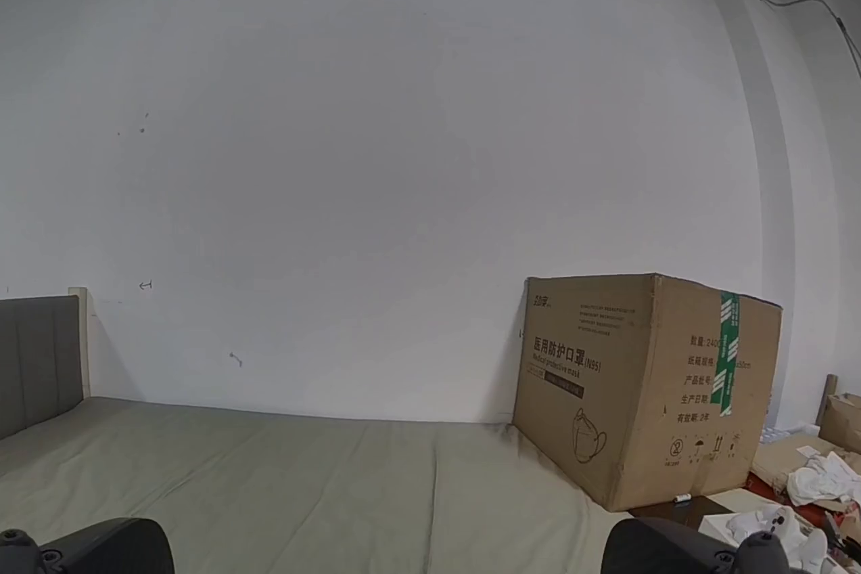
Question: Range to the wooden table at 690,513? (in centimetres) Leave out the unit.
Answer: 60.8

